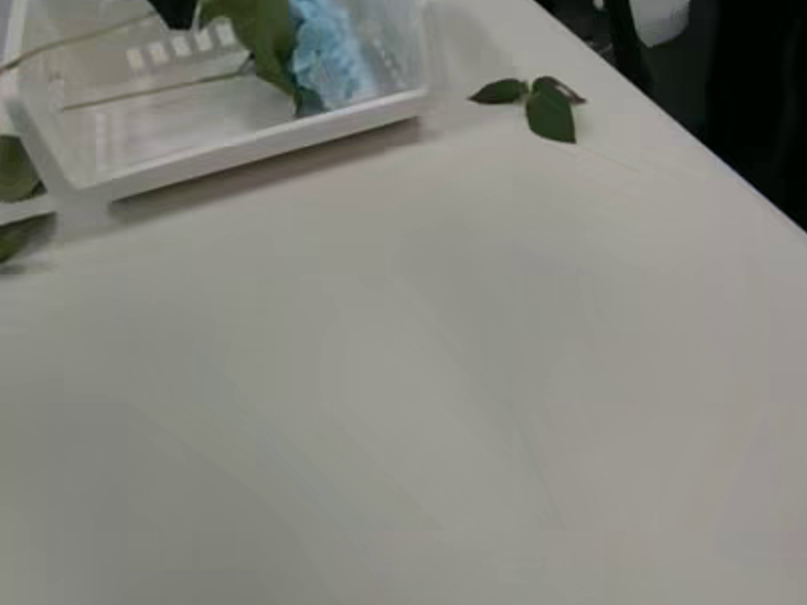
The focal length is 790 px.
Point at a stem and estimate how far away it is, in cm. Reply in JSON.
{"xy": [89, 35], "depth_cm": 81.5}
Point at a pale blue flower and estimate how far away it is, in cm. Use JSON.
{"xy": [329, 53], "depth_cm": 74.6}
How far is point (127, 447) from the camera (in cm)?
52.5
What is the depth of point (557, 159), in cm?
69.4
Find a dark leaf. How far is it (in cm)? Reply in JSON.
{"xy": [549, 115], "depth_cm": 72.4}
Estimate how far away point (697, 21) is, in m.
2.396
